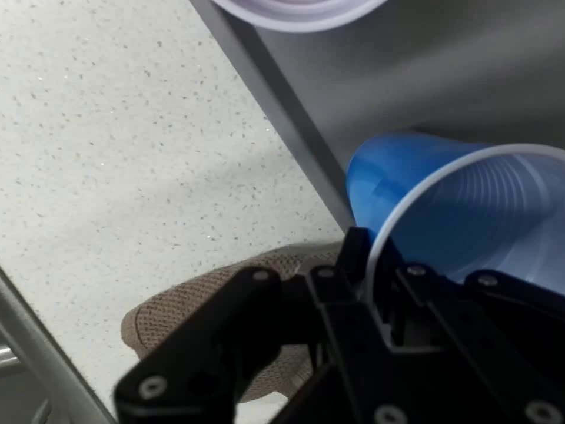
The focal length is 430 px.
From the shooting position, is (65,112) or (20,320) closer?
(65,112)

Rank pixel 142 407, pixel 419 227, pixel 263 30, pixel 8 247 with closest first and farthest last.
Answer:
pixel 142 407, pixel 419 227, pixel 263 30, pixel 8 247

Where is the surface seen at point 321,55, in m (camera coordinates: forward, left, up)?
(0.259, -0.023, 0.094)

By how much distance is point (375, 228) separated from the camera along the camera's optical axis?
154mm

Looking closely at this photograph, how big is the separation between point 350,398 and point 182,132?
24.0cm

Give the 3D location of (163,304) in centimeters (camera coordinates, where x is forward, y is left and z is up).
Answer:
(30.8, 8.5, -6.6)

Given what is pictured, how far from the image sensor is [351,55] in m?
0.257

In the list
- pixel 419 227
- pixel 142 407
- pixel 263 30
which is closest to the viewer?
pixel 142 407

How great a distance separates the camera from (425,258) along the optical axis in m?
0.211

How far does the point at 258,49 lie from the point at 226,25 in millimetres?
22

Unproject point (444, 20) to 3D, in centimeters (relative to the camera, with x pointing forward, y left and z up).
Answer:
(24.6, -9.2, 10.9)

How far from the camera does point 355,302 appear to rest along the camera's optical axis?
107 millimetres

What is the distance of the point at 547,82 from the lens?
0.256 meters

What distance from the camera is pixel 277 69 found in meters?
0.263

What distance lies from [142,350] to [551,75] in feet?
1.061

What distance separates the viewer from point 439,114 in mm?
269

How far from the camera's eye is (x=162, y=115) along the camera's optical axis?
28.2cm

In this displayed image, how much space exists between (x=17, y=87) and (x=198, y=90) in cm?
11.8

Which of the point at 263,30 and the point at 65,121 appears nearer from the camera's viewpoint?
the point at 263,30

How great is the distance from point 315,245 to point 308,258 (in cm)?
3.3

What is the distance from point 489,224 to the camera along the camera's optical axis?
0.201m

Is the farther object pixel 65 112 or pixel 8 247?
pixel 8 247

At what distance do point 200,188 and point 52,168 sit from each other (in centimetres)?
10.5
